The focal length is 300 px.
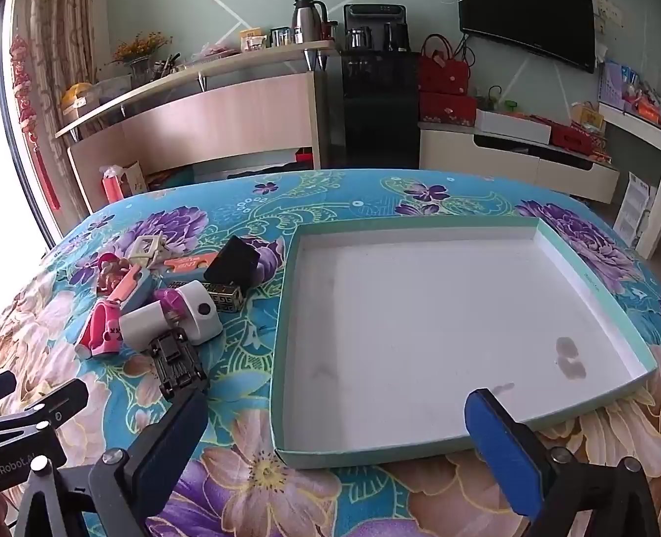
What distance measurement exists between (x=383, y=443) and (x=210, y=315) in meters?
0.150

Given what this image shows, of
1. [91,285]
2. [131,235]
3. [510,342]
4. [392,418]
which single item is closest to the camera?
[392,418]

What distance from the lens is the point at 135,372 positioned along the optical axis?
8.10 inches

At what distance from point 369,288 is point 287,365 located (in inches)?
4.09

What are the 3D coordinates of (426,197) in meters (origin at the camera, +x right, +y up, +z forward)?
(0.136, 0.103, 0.408)

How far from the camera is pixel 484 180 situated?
1.488 feet

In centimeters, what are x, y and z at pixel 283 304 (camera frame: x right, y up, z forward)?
(-3.5, -2.7, 22.4)

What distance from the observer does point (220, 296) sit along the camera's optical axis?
0.255 meters

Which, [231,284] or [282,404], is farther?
[231,284]

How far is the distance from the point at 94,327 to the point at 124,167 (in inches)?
57.40

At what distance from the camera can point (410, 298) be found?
251mm

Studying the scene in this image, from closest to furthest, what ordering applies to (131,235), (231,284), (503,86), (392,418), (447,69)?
(392,418)
(231,284)
(131,235)
(447,69)
(503,86)

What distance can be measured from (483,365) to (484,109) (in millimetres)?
1682

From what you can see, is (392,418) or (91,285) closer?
(392,418)

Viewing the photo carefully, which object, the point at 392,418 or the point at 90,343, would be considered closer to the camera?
the point at 392,418

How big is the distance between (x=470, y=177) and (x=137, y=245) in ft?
1.688

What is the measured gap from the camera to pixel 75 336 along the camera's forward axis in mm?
240

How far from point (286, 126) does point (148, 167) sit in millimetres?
891

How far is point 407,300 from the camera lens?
0.250 meters

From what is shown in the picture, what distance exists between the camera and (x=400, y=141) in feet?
4.102

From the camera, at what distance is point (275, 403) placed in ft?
0.526

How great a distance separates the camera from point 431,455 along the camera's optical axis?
139 mm

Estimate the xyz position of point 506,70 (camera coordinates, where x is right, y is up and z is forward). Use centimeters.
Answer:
(98.1, 117.4, 123.6)
